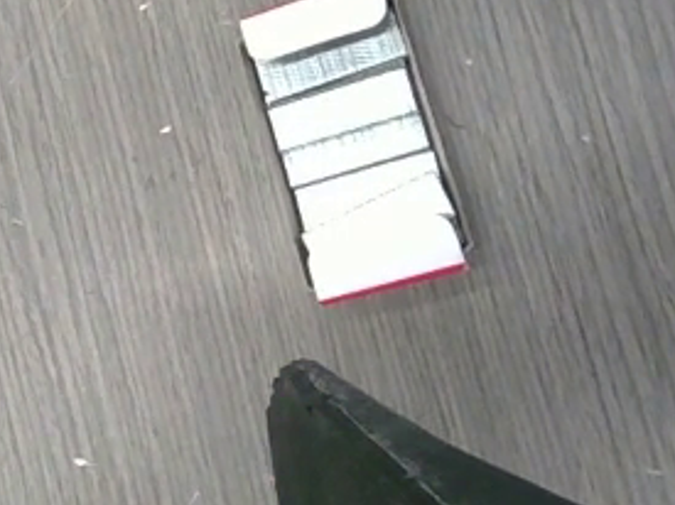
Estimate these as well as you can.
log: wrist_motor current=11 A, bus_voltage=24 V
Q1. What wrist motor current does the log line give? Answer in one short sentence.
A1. The log gives a wrist motor current of 11 A.

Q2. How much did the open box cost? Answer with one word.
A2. Unknown

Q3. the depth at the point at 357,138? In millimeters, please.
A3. The depth is 272 millimetres.

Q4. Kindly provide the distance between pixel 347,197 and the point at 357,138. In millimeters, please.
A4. Close to 15 millimetres.

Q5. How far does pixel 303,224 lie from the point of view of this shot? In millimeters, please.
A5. Estimated at 277 millimetres.

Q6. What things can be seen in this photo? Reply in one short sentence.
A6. An open box with white flaps and a dark gripper finger are seen over a grey surface with a few pale specks.

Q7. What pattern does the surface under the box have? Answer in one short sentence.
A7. It has a streaky grey wood-grain pattern.

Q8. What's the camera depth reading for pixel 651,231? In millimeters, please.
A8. I'd say 276 millimetres.

